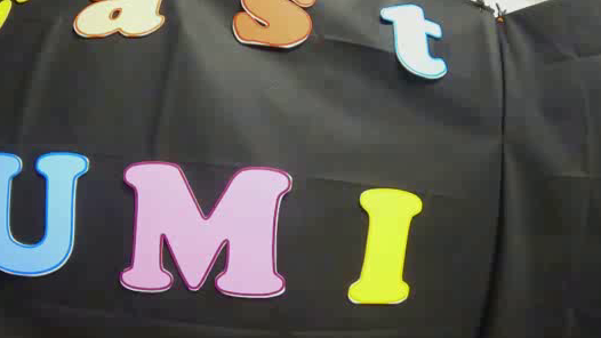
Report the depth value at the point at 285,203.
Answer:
It's roughly 32.1 in from the lens.
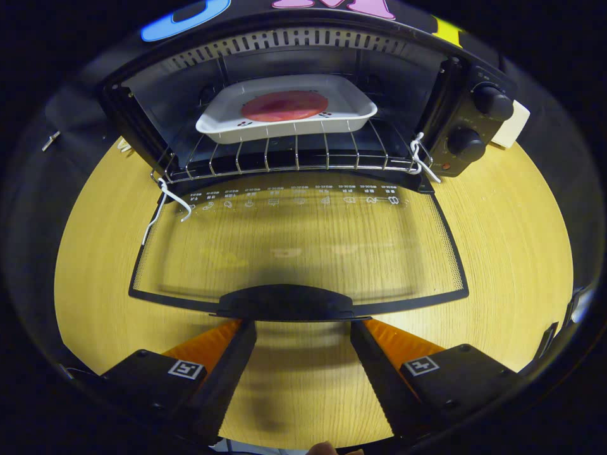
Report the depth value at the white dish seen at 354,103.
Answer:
It's roughly 6.1 in from the lens.
